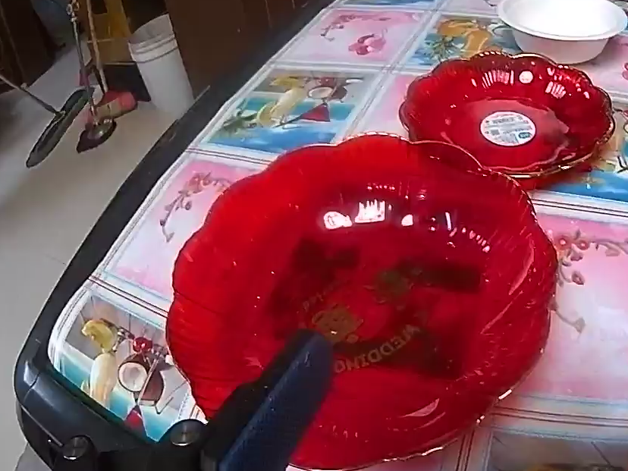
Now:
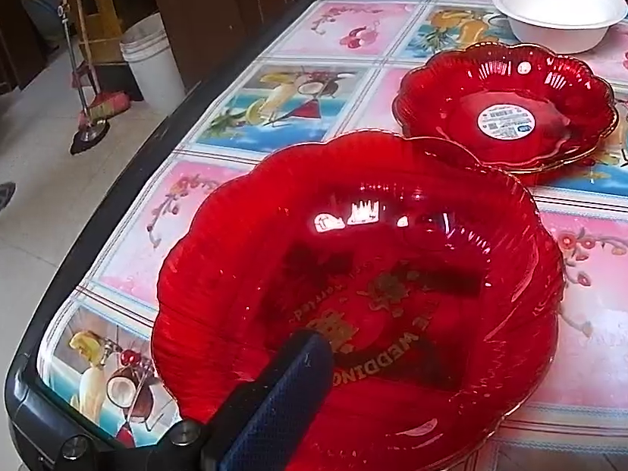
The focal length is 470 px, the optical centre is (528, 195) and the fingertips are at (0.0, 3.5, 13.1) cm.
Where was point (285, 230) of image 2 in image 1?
[295, 227]
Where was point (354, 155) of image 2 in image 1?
[362, 157]
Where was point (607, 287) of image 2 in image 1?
[599, 286]
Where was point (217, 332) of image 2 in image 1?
[228, 321]
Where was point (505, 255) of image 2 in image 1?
[503, 253]
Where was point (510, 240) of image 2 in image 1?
[508, 240]
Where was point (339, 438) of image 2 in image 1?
[343, 420]
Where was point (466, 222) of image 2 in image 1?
[467, 222]
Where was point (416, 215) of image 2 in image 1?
[420, 215]
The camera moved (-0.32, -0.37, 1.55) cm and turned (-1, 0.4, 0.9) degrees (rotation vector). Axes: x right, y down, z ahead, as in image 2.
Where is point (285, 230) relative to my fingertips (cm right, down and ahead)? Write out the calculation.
In image 1: (295, 227)
Lens distortion: too large to triangulate
Depth ≈ 25.8 cm
Right of the camera ≈ -14.7 cm
Down from the camera ≈ 2.2 cm
Offset = (right, down, depth) - fingertips = (-14.7, 2.2, 25.8) - (0.0, 3.5, 13.1) = (-14.7, -1.3, 12.7) cm
Between the fingers? no
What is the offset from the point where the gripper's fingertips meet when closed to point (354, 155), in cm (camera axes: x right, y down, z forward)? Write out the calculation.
In image 1: (362, 157)
Lens distortion: small
With the camera's turn undone = (362, 157) rotated by (1, -0.4, -0.9) degrees = (357, 151)
Disparity in y = 151 - 155 = -4 px, too small to triangulate
Depth ≈ 27.9 cm
Right of the camera ≈ -10.8 cm
Down from the camera ≈ -2.4 cm
Offset = (right, down, depth) - fingertips = (-10.8, -2.4, 27.9) - (0.0, 3.5, 13.1) = (-10.8, -5.9, 14.8) cm
Between the fingers? no
